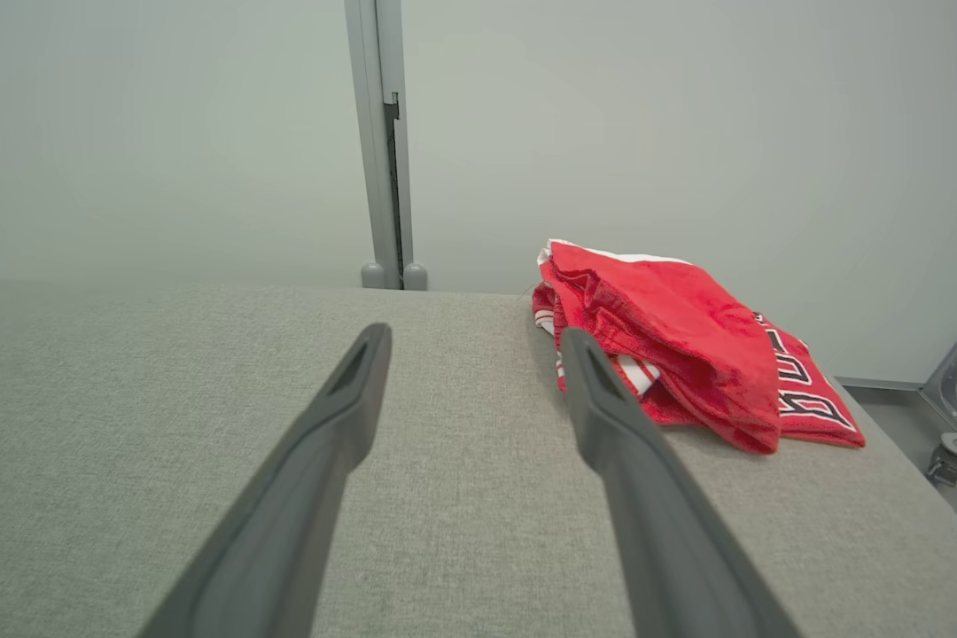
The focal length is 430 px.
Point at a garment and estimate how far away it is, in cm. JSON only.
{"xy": [720, 373], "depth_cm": 24.2}
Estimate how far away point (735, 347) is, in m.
0.270
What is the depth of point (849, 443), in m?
0.284
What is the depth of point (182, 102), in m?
0.584
